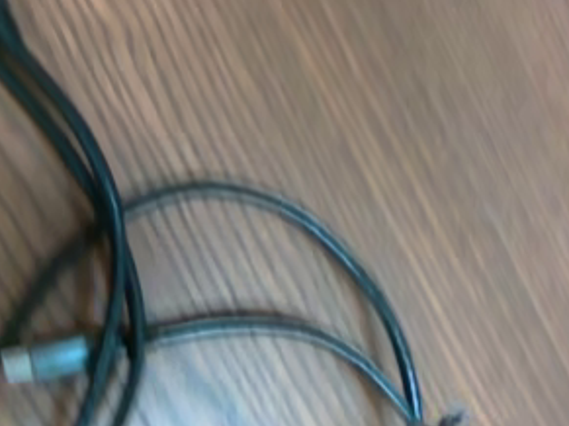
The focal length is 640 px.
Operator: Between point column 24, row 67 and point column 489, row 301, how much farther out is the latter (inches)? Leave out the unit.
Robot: 3.2
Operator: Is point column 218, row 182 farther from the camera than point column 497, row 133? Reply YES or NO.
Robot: NO
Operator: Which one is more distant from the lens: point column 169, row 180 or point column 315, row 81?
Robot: point column 315, row 81
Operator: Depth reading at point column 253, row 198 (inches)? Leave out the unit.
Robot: 8.1
